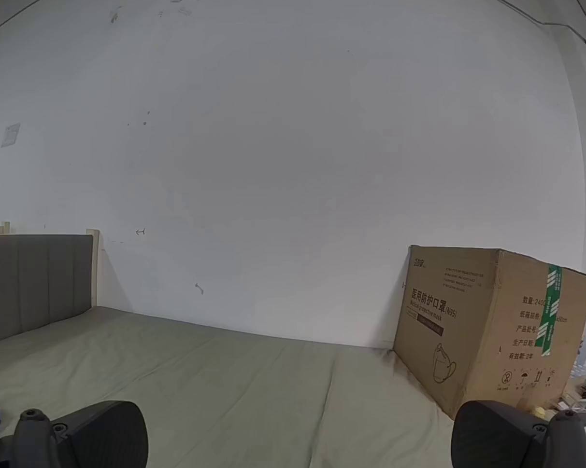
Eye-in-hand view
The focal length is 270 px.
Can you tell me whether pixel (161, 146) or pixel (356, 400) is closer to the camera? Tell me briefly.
Pixel (356, 400).
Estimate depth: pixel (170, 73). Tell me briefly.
About 1220 millimeters from the camera.
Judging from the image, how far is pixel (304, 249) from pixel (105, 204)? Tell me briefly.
Approximately 1031 millimeters.
